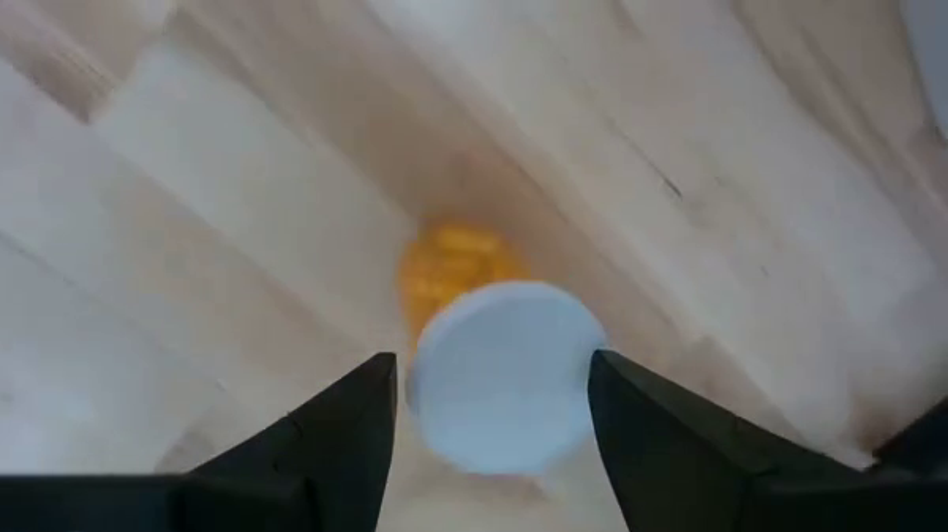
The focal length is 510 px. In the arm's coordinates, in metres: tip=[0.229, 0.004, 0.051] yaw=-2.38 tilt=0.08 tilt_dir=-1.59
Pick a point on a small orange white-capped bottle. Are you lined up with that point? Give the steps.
Small orange white-capped bottle: at (498, 355)
Going straight down, the gripper lands at: (497, 373)
Gap right in the image ≈ 0.001 m
Gap up in the image ≈ 0.004 m
Image right, in the arm's axes = (cos(yaw), sin(yaw)) = (cos(-2.38), sin(-2.38)) = (-0.724, -0.690)
Image up, in the arm's axes = (-sin(yaw), cos(yaw)) = (0.690, -0.724)
Move = gap right × image right + gap up × image up = 0.001 × (-0.724, -0.690) + 0.004 × (0.690, -0.724) = (0.002, -0.004) m
Target = tip + move = (0.229, 0.004) + (0.002, -0.004) = (0.231, 0.000) m
Length of the move = √(0.002² + (-0.004)²) = 0.004 m
Lined up (within 0.02 m)? 0.004 < 0.02, so yes
